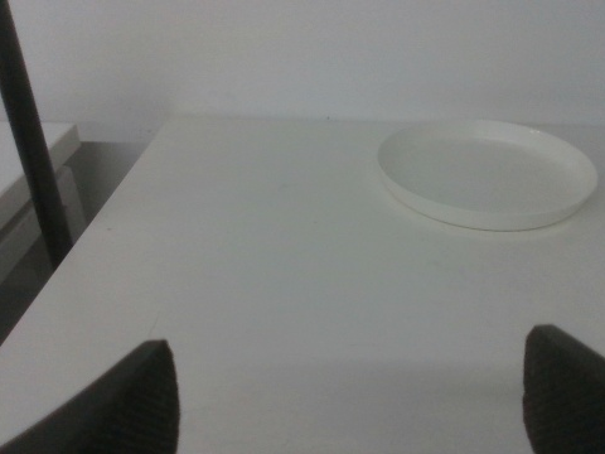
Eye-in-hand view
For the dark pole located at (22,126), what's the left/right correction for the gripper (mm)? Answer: left by 215
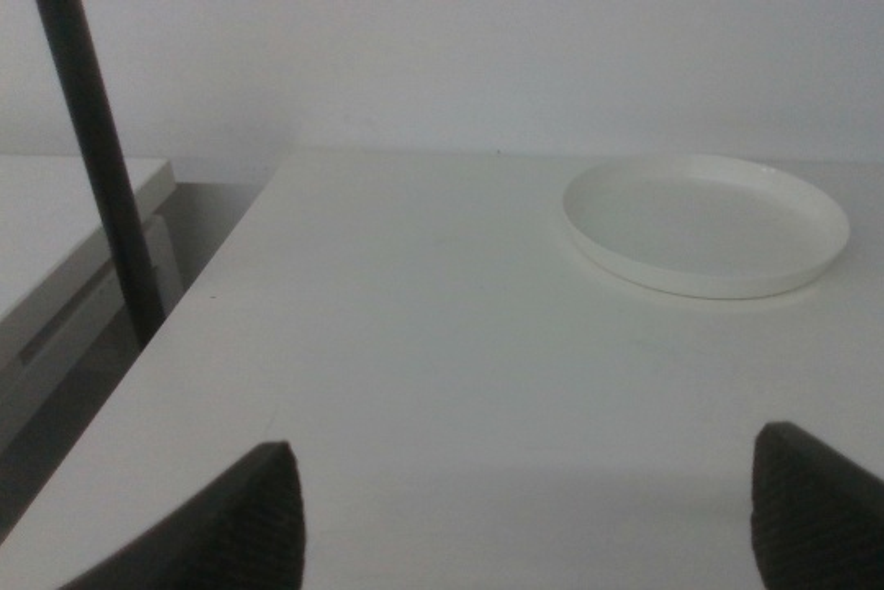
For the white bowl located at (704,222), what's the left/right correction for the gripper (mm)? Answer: right by 132
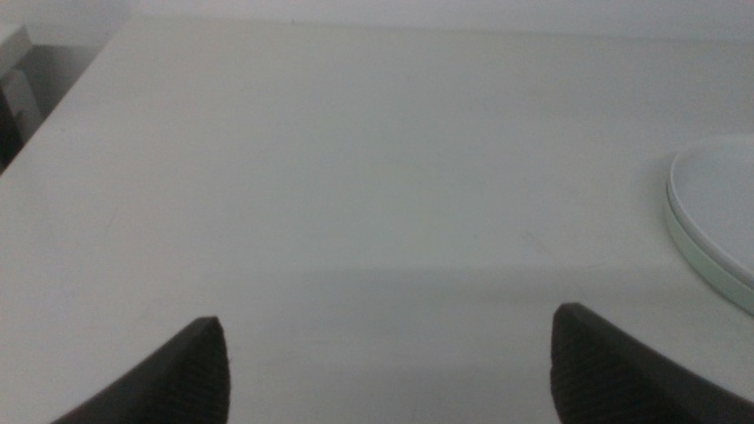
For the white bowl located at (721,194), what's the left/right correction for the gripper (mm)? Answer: right by 239
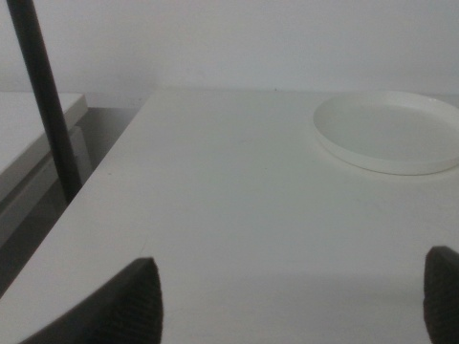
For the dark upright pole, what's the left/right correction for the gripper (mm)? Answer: left by 215
